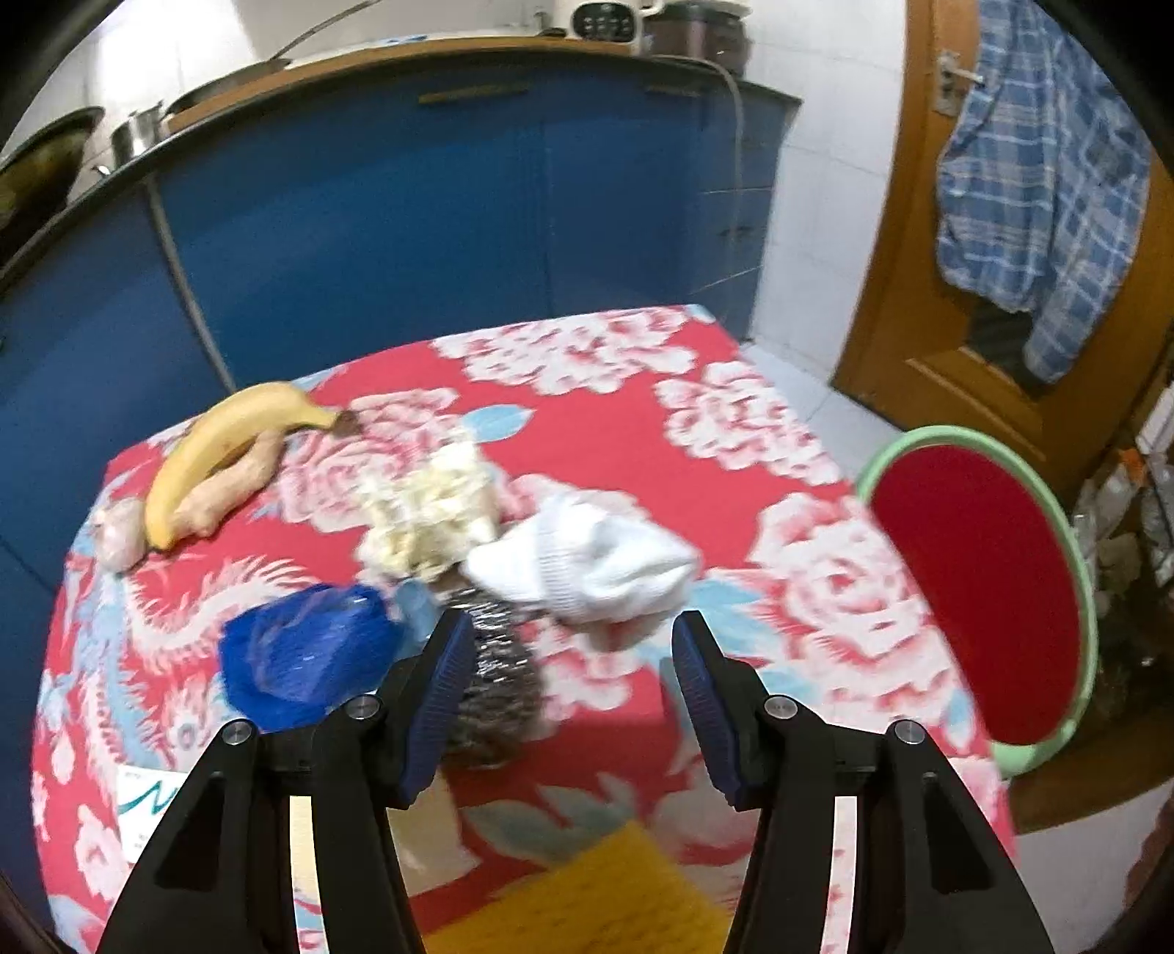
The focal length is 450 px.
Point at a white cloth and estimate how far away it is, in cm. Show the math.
Location: (560, 548)
Endpoints: (561, 619), (602, 509)
Size in the image = sqrt((602 - 561)**2 + (619 - 509)**2) = 117 px
Real size ~ 4.1 cm
Depth = focal length * real size / size in the image = 450 * 4.1 / 117 = 15.8 cm
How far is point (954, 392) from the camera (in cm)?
83.8
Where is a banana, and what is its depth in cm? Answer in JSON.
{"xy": [221, 432], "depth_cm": 22.3}
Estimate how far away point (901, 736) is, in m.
0.06
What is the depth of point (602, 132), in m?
0.50
